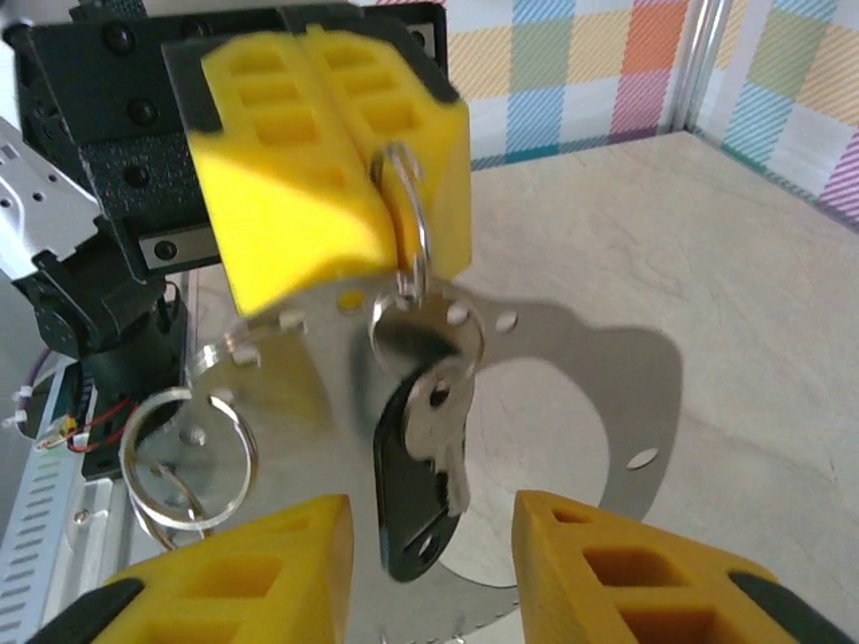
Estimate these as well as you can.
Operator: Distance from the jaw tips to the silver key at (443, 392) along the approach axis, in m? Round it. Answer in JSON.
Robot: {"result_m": 0.01}
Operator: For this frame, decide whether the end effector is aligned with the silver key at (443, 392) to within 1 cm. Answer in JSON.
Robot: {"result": false}
